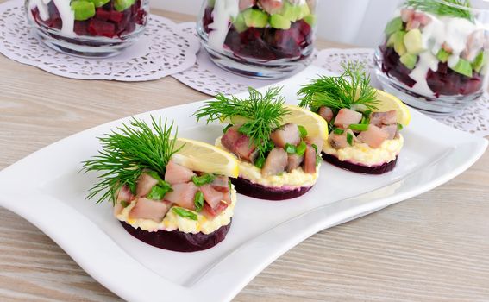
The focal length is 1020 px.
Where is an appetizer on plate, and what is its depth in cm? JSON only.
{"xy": [165, 186], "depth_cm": 56.7}
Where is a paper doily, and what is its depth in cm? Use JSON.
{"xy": [220, 76], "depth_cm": 82.6}
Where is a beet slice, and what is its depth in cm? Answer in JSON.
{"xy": [178, 238], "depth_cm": 56.2}
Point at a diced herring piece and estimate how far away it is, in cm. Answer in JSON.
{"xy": [149, 210], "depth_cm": 55.9}
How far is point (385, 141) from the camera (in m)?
0.692
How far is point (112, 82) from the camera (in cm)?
77.5
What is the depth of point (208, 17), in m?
0.795
